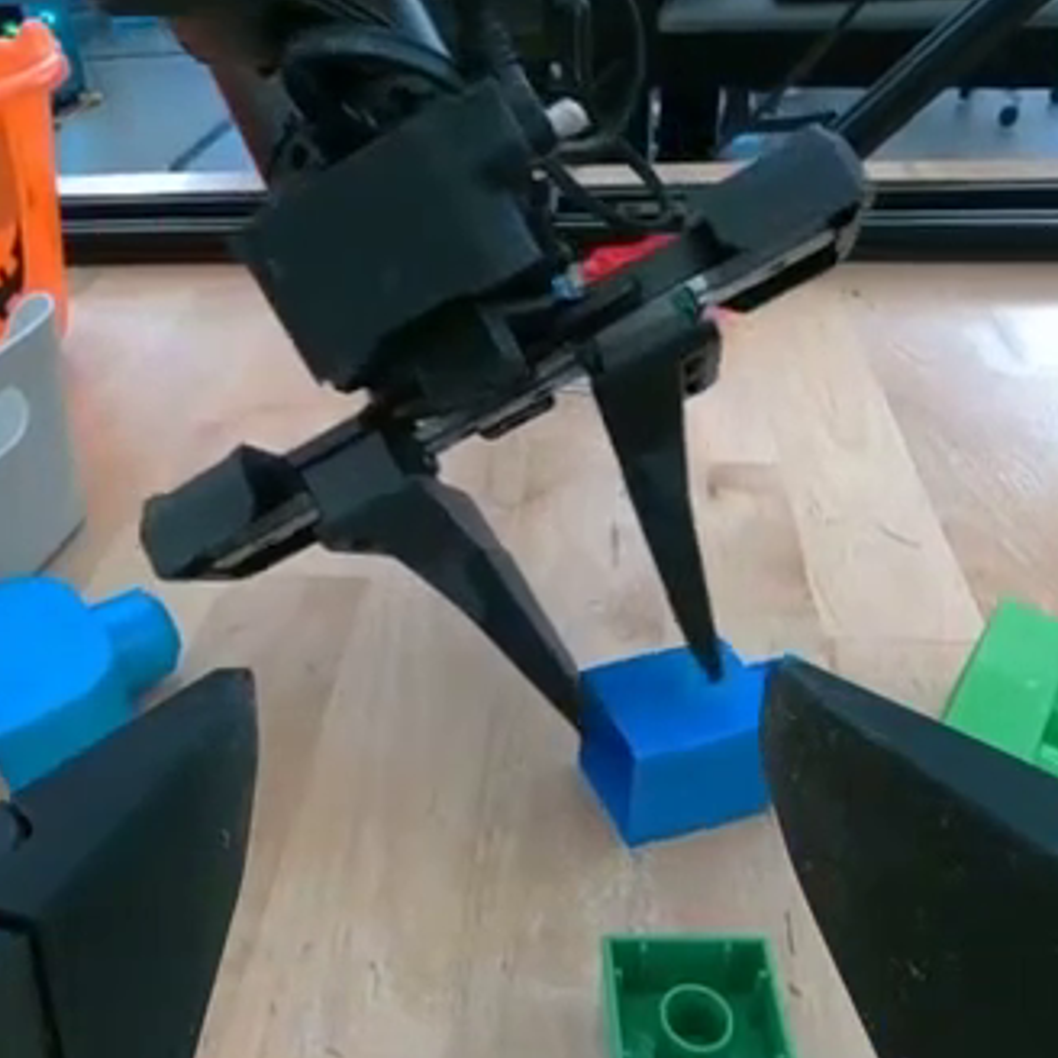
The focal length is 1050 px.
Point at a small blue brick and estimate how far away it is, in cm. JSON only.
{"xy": [685, 746], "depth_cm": 23.3}
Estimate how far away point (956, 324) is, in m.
0.470
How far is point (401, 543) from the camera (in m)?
0.240
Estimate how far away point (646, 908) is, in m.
0.234
